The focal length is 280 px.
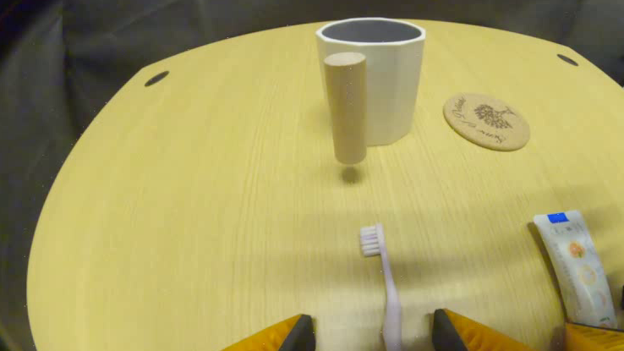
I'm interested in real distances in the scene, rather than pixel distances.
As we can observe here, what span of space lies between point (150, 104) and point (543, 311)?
0.54 m

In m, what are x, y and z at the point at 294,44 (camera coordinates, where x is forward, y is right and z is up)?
(0.395, -0.038, 0.246)

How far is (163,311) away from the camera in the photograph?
0.15 meters

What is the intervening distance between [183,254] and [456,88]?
32.1 cm

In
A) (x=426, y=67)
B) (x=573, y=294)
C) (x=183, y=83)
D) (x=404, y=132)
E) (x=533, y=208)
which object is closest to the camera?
(x=573, y=294)

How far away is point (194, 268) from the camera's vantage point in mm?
171

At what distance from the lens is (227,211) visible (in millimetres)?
198

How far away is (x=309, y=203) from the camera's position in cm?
18.9

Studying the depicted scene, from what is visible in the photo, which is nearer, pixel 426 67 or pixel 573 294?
pixel 573 294

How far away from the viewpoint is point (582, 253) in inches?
3.95

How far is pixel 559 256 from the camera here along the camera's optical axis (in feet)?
0.35

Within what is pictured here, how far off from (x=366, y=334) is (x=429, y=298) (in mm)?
45

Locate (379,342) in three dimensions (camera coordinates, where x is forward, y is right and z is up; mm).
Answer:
(119, 34, -106)

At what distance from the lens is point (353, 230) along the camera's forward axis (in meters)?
0.17

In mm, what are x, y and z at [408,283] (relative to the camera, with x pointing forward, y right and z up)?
(138, 56, -72)

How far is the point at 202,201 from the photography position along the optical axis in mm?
209

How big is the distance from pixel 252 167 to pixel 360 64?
0.442 feet

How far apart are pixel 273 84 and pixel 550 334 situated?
38.0 centimetres

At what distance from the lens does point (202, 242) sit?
0.604 ft

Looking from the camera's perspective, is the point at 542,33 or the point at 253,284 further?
the point at 542,33

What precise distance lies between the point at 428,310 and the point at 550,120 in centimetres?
26.8

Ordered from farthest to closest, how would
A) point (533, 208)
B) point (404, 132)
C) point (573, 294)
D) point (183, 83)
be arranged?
point (183, 83)
point (404, 132)
point (533, 208)
point (573, 294)

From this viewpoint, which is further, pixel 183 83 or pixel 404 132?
pixel 183 83
